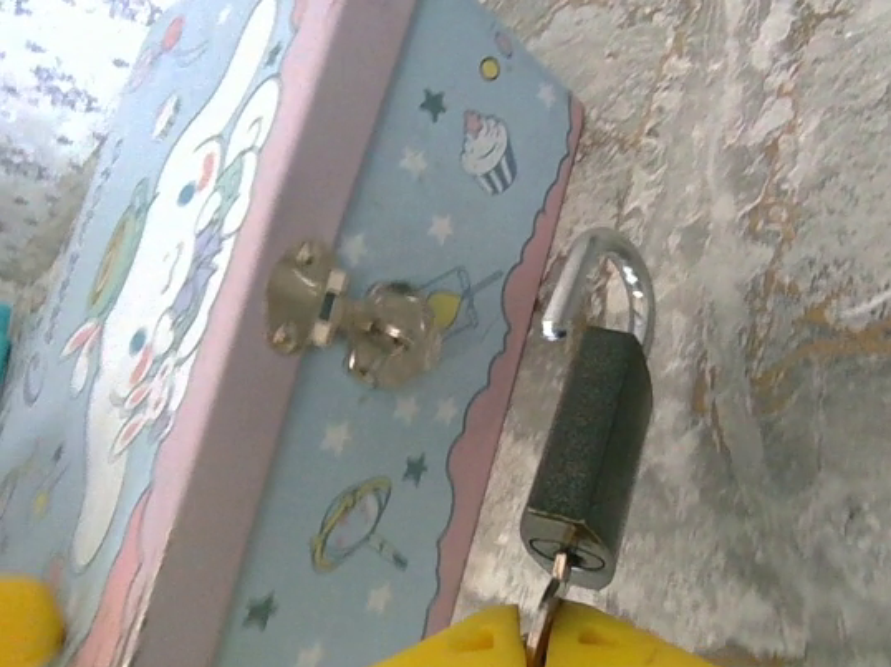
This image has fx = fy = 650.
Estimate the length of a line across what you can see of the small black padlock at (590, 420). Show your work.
Physical size ≈ 5.7 cm
Opposite edges: (573, 582), (612, 232)
Apparent size = √((612 - 573)² + (582 - 232)²) = 352 px
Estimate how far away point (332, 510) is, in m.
0.129
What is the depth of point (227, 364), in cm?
11.1
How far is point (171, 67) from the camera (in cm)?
17.6
